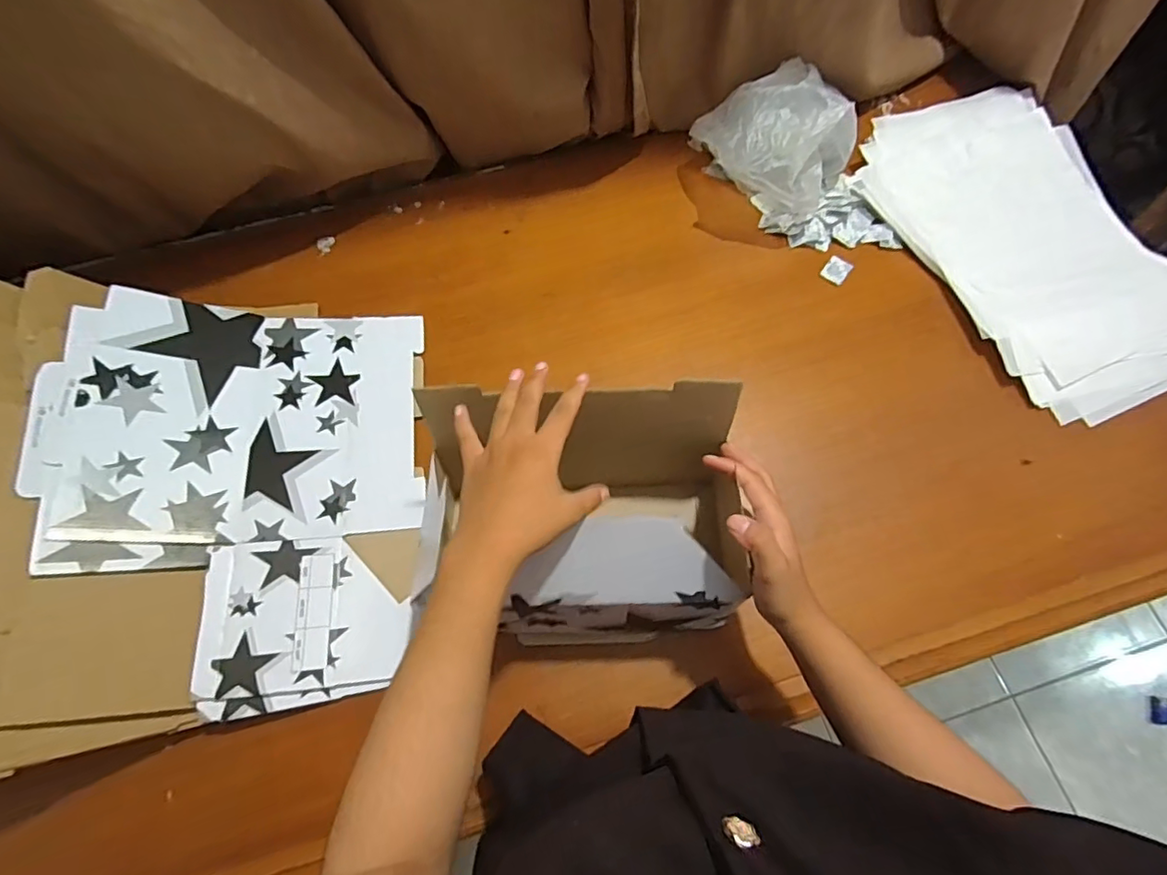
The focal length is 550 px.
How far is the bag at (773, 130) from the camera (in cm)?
71.2
